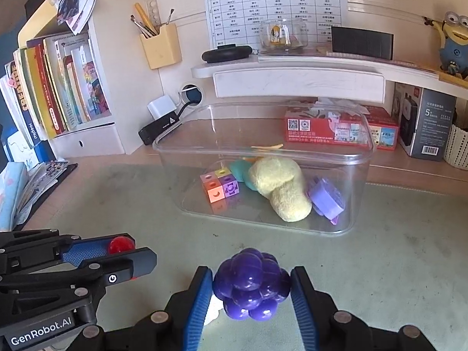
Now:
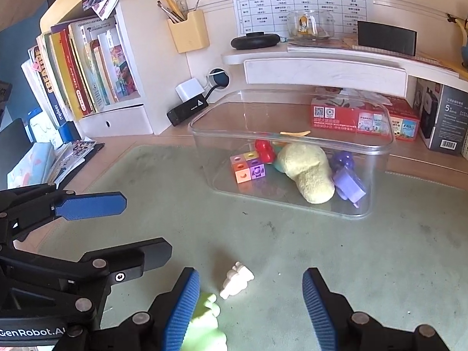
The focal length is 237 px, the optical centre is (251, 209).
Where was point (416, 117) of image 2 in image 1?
[396, 124]
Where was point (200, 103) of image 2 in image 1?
[172, 121]
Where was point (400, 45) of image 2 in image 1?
[376, 49]
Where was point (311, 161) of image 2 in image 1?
[285, 176]
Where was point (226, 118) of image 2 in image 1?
[194, 134]
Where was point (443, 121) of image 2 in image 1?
[423, 126]
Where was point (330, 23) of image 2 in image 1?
[304, 33]
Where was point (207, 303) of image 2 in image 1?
hidden
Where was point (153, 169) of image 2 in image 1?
[123, 190]
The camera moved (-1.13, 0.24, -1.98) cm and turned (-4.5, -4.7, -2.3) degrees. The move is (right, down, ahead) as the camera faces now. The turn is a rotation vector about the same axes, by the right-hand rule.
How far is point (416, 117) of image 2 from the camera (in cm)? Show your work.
In image 1: (396, 124)
Lens distortion: too large to triangulate
Depth ≈ 33.1 cm
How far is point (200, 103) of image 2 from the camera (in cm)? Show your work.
In image 1: (172, 121)
Lens distortion: too large to triangulate
Depth ≈ 52.5 cm
